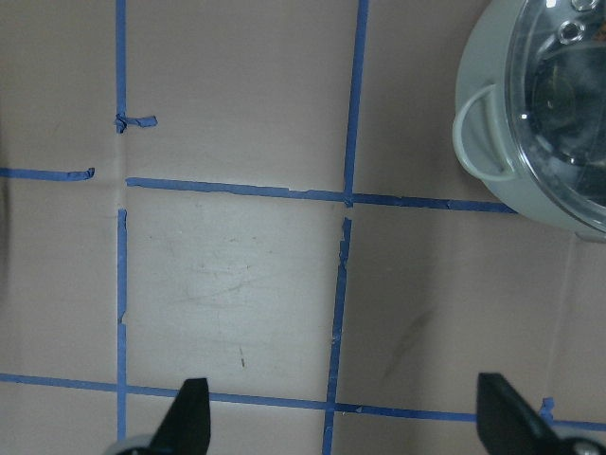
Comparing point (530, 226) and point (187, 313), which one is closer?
point (530, 226)

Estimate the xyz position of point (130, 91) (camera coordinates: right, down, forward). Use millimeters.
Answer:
(-182, -139, 450)

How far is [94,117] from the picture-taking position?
0.455 metres

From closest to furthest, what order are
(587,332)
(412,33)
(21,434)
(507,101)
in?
(507,101) < (412,33) < (587,332) < (21,434)

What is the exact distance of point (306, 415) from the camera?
0.501 metres

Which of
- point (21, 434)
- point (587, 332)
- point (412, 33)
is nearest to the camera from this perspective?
point (412, 33)

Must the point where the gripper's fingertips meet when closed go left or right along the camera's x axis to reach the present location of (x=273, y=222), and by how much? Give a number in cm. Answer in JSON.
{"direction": "left", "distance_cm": 4.8}

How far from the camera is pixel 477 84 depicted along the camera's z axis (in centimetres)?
35.2

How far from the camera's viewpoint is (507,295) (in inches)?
18.47

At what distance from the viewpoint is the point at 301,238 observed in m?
0.468

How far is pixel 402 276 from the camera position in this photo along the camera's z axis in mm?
470

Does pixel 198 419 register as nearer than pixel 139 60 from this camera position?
Yes

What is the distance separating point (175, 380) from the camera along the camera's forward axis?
0.501 m

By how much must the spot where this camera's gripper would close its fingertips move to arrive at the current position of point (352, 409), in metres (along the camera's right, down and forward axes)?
(0.040, 0.150, 0.338)

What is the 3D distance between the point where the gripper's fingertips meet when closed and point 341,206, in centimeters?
31.1

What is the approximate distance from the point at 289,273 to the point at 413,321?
0.145m

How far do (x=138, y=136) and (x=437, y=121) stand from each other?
308mm

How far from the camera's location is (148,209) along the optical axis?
469 mm

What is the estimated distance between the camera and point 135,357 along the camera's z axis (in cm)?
49.8

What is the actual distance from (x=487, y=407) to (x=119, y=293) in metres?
0.438

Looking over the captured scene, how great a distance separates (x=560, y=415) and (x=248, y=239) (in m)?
0.400

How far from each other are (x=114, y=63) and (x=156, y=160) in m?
0.106

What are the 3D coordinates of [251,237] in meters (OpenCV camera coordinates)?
(-0.060, 0.012, 0.470)

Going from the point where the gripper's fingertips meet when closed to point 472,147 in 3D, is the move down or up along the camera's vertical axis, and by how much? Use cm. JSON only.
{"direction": "up", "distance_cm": 12.1}

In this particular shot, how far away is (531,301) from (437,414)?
0.536ft

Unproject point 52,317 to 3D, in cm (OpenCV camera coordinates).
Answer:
(-28.8, 10.2, 49.4)
